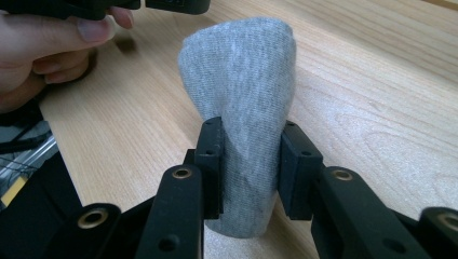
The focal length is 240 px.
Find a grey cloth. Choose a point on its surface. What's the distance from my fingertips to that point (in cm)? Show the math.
Where the fingertips would meet: at (247, 143), depth ≈ 11.2 cm
Grey cloth: at (238, 57), depth ≈ 8.4 cm
Forward = object depth - fingertip depth = 8.4 - 11.2 = -2.8 cm
Right of the fingertips ≈ -0.5 cm
Down from the fingertips ≈ -3.2 cm
Total distance = √(forward² + right² + down²) = √((-2.8)² + (-0.5)² + (-3.2)²) = 4.3 cm
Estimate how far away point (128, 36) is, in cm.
20.2
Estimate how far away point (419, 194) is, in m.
0.093
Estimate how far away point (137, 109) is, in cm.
16.2
